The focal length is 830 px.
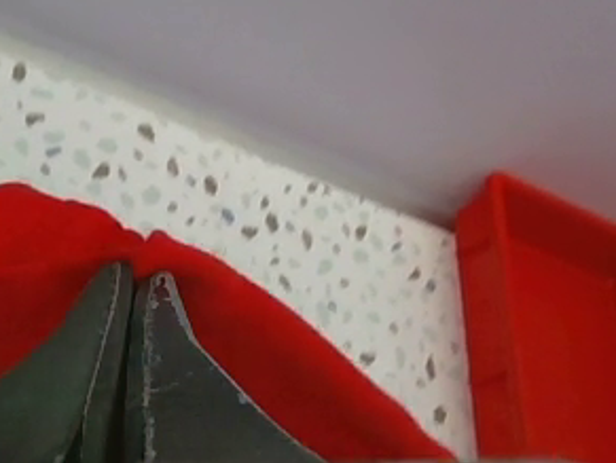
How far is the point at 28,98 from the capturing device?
0.685 m

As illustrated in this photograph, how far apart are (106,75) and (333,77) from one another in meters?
0.213

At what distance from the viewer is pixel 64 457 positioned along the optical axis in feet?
0.230

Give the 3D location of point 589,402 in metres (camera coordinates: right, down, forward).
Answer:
(0.296, 0.180, 0.959)

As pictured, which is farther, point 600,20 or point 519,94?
point 519,94

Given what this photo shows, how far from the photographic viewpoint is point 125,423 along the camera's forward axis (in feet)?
0.278

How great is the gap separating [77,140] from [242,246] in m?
0.179

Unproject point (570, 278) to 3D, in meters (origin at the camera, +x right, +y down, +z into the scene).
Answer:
(0.303, 0.051, 1.035)

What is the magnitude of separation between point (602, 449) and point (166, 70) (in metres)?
0.601

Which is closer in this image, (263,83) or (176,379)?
(176,379)

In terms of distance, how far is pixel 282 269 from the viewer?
2.562ft

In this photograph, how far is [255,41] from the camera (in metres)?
0.734

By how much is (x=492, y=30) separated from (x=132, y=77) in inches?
12.82

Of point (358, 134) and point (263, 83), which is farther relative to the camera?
point (358, 134)

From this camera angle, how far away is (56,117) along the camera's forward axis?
694mm

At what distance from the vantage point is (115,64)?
0.748 m

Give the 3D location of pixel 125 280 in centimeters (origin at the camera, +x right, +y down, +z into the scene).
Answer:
(-3.0, 0.8, 13.4)

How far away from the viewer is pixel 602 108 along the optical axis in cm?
82.3

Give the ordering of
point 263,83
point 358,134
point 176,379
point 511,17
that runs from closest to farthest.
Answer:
point 176,379, point 511,17, point 263,83, point 358,134

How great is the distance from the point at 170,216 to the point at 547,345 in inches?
18.10

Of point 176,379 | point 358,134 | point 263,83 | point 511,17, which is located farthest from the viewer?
point 358,134

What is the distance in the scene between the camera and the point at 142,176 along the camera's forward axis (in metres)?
0.725

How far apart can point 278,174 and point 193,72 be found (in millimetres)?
135
